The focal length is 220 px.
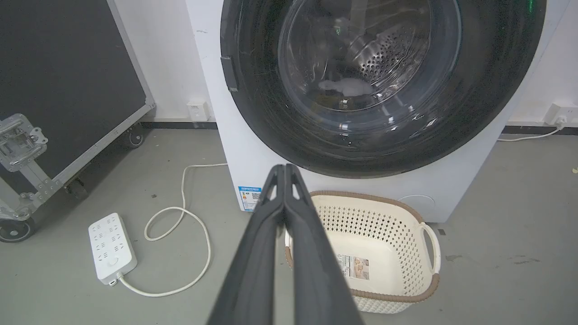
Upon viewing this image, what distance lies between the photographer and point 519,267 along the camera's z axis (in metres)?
0.540

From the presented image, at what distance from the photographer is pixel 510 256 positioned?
0.566 m

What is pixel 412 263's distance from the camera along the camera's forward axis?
504 mm

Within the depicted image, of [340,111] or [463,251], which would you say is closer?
[340,111]

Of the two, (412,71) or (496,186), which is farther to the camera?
(496,186)

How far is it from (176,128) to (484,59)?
131.7 cm

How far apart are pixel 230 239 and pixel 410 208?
0.503 metres

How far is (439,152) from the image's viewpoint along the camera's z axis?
1.400 ft

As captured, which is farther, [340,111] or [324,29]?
[340,111]

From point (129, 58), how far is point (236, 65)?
0.908m

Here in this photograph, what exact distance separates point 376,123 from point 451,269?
0.442 meters

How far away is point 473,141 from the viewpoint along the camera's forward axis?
45.7cm

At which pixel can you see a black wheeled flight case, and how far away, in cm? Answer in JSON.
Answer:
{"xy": [68, 90], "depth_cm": 71.5}

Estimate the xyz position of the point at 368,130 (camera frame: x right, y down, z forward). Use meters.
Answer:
(0.168, -0.057, 0.466)

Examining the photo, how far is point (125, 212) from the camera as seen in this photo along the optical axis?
0.783m

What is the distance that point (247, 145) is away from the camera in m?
0.537

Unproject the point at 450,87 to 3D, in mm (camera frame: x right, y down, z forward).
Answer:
(277, -121, 370)

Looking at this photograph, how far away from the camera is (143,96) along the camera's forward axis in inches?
42.74
